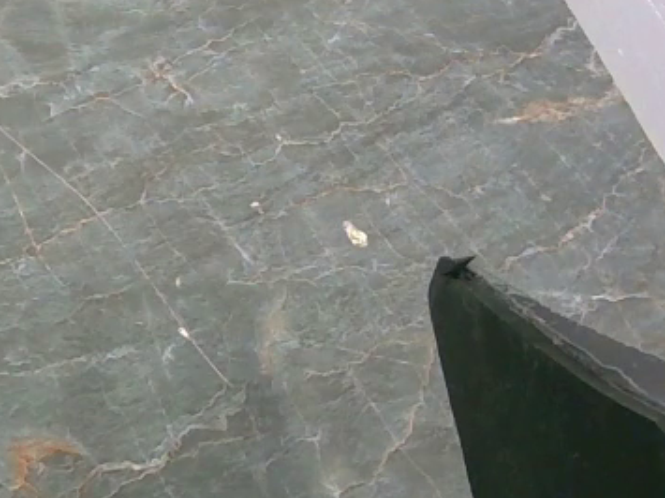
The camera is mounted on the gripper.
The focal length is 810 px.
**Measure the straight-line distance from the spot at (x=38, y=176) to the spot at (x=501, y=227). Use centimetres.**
16.2cm.

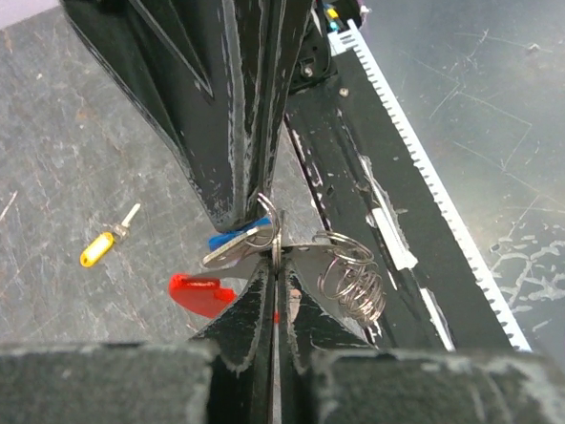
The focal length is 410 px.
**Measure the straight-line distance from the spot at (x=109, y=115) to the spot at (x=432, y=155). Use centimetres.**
42.8cm.

